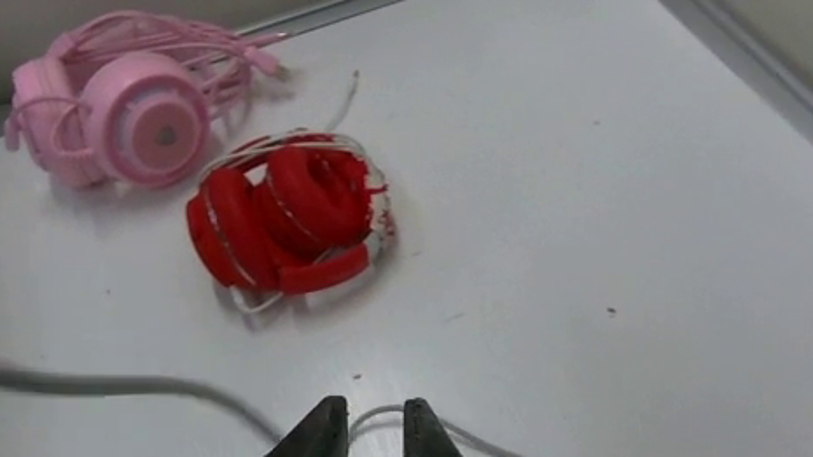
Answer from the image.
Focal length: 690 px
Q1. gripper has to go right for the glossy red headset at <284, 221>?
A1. no

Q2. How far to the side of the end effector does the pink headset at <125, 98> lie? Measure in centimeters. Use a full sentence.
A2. Measured left/right from the fingertips, the pink headset at <125, 98> sits 20.1 centimeters to the left.

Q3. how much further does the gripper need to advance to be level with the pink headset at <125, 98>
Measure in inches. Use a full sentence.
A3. In the gripper's forward direction, the gap from the tips to the pink headset at <125, 98> measures 14.6 inches.

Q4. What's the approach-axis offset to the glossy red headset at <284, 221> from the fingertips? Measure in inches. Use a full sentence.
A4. Looking down the gripper's axis, the fingertips are behind the glossy red headset at <284, 221> by 10.8 inches.

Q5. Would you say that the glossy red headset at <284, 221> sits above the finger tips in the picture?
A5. Yes.

